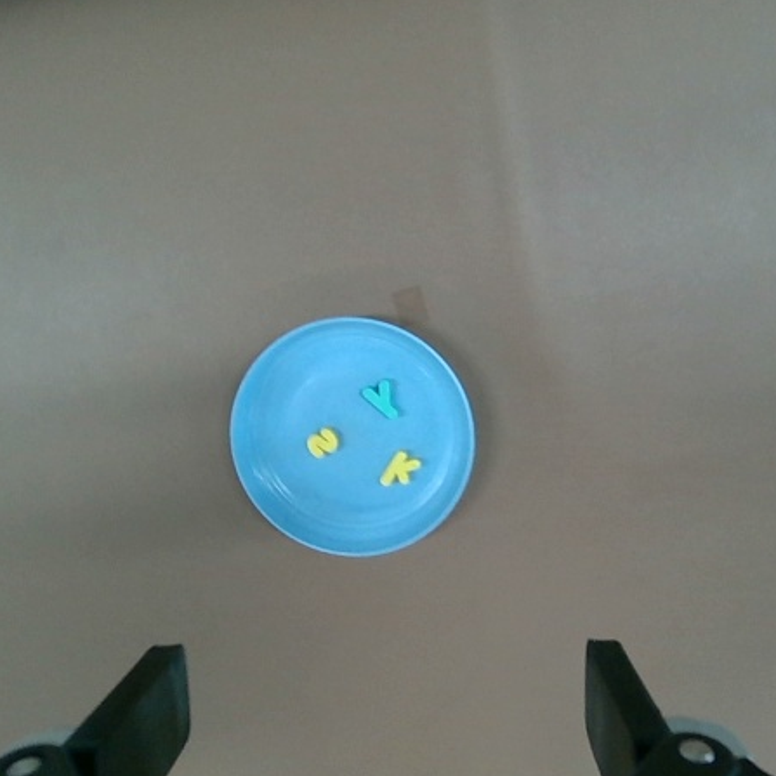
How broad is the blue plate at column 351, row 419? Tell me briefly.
About 19.8 cm across.
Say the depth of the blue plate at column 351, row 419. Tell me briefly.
Somewhere near 56.2 cm.
